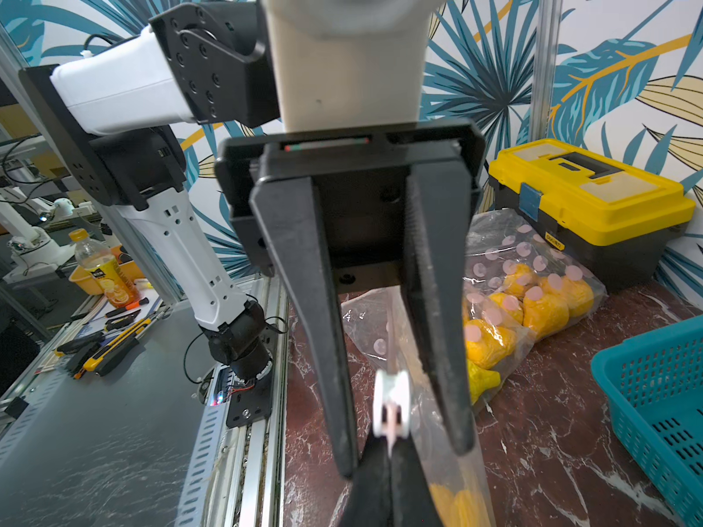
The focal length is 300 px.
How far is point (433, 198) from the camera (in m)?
0.09
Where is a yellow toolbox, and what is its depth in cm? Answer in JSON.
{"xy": [603, 209], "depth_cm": 45.7}
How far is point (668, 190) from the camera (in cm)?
46.0
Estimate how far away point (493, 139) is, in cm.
77.9
